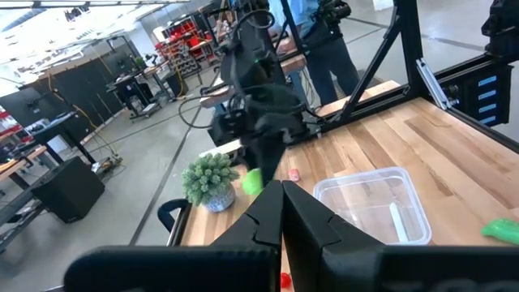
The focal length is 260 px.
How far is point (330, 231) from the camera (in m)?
0.065
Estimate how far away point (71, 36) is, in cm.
421.1
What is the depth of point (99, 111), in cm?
446.0
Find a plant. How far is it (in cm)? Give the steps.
Location: (209, 174)
Edge pixels: (184, 191), (231, 163)
Span in pixels = √((231 - 184)² + (191 - 163)²) = 55 px
True span ≈ 12.9 cm
Depth = focal length · true span / span in pixels = 260 · 12.9 / 55 = 61.0 cm
